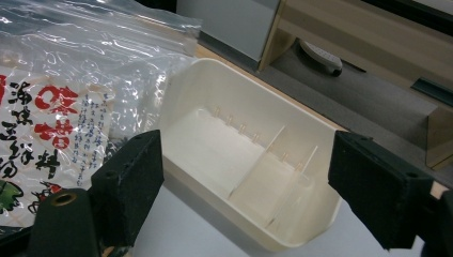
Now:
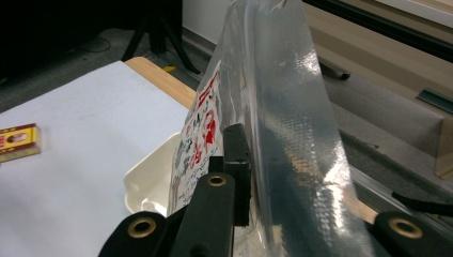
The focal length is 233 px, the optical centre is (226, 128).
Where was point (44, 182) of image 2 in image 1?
hidden
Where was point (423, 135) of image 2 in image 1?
[412, 129]
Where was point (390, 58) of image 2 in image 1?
[387, 47]
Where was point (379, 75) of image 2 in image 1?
[376, 65]
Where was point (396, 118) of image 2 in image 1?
[387, 113]
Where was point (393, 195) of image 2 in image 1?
hidden
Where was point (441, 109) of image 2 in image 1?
[435, 99]
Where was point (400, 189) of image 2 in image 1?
hidden
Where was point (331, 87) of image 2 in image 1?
[324, 82]
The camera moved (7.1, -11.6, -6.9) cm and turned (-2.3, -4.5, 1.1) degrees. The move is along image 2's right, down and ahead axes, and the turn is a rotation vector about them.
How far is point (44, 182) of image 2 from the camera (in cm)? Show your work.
Match in image 1: hidden, so can't triangulate
Depth ≈ 39.9 cm
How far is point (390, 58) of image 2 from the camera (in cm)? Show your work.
Match in image 1: (387, 47)
Lens distortion: small
Corrected for the turn = (387, 47) rotated by (2.3, 4.5, -1.1) degrees = (417, 27)
Shift in y = 27 − 58 = -31 px
Pixels from centre = 27 − 128 = -101 px
Depth = (focal length × move down − pixels from centre × move ahead) ÷ shift = (233 × (-11.6) − (-101) × (-6.9)) ÷ (-31) = (-2702.8 − 696.9) ÷ (-31) = -3399.7 ÷ (-31) = 109.7 cm
